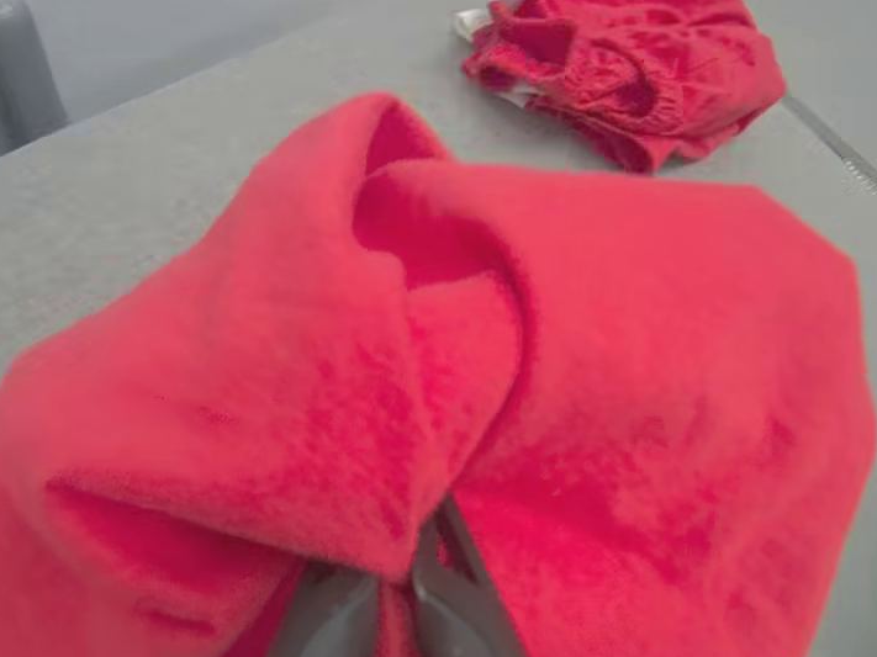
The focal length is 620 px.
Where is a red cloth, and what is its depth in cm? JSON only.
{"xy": [639, 54], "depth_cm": 31.3}
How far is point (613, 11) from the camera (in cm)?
34.4
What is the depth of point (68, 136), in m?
0.295
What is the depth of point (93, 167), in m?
0.286
